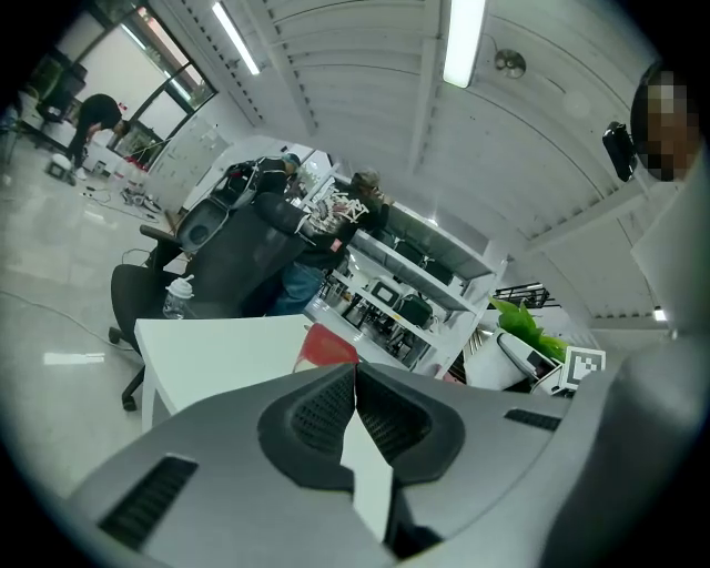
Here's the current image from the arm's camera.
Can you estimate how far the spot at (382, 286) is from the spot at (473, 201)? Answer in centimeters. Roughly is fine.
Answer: 197 cm.
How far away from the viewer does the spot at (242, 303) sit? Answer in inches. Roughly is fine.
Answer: 28 in.
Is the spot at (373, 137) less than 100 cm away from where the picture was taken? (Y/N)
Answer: N.
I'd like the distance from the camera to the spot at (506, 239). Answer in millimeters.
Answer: 1908 mm.
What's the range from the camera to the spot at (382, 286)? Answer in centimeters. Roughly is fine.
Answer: 156 cm.
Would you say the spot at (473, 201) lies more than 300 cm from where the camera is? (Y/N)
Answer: N.
